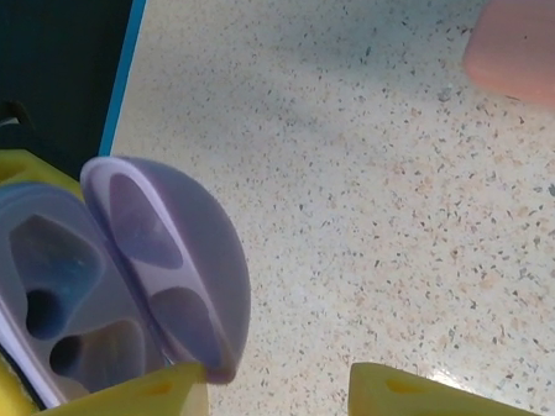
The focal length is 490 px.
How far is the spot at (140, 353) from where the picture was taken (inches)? 3.7
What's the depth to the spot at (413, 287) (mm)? 246
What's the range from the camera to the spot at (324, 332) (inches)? 11.5
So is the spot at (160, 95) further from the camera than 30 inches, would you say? No.
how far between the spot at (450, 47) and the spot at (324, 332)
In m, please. 0.173
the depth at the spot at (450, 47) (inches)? 9.6
